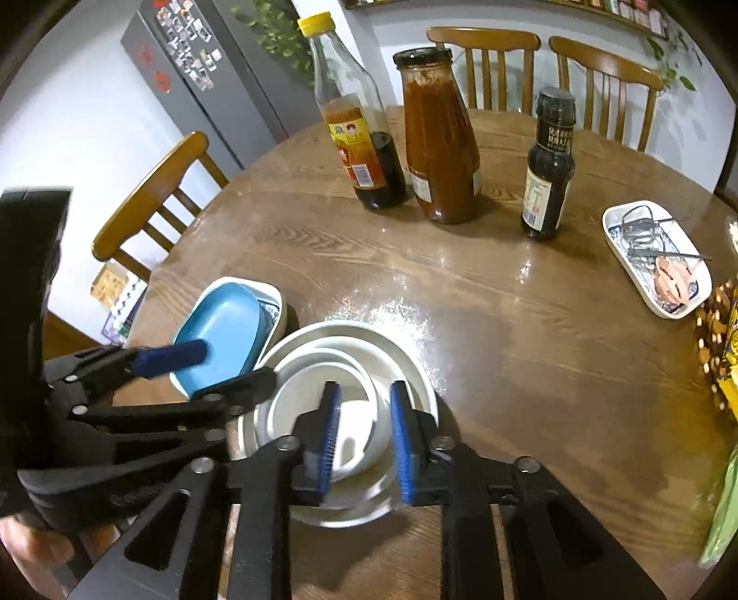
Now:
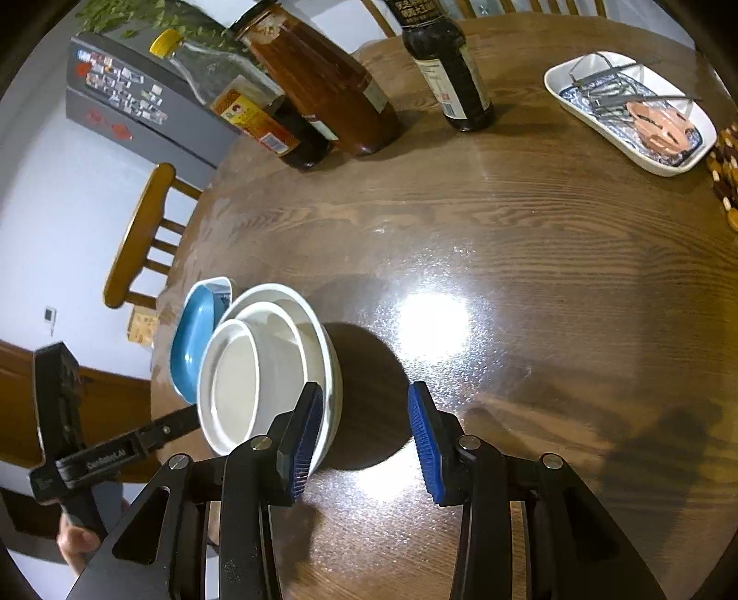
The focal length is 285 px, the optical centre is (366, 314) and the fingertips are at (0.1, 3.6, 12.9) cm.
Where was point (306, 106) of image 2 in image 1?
[421, 162]
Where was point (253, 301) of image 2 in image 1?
[341, 332]
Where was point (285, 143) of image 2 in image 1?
[373, 180]
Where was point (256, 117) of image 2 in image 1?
[363, 144]
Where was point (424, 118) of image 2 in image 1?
[499, 210]
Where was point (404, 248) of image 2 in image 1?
[461, 321]
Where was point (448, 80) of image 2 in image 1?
[547, 200]
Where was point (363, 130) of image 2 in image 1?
[454, 204]
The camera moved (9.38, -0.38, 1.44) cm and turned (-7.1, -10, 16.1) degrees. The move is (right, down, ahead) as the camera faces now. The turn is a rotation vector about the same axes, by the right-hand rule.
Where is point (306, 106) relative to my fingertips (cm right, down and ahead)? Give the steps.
Match in image 1: (421, 162)
Lens distortion: too large to triangulate
Depth ~ 18.8 cm
Right of the camera ~ -5.1 cm
Down from the camera ~ -17.4 cm
Offset = (right, down, depth) - fingertips = (-5.1, -17.4, 18.8) - (0.1, 3.6, 12.9) = (-5.2, -21.0, 5.9) cm
Between the fingers? no
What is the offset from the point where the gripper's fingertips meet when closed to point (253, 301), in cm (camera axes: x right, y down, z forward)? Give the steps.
Match in image 1: (341, 332)
Lens distortion: small
Corrected for the turn = (341, 332) rotated by (7.1, 10, -16.1) degrees = (391, 296)
Disparity in x = 391 - 253 = 138 px
Pixels from centre = 391 - 366 = 25 px
Depth = (focal length * move right - pixels from centre * move ahead) / disparity = (285 * 9.38 - 25 * 1.44) / 138 = (2673.3 - 36) / 138 = 2637.3 / 138 = 19.1 cm
Right of the camera ~ -8.0 cm
Down from the camera ~ -0.9 cm
Offset = (right, down, depth) - fingertips = (-8.0, -0.9, 19.1) - (0.1, 3.6, 12.9) = (-8.1, -4.5, 6.2) cm
Between the fingers? no
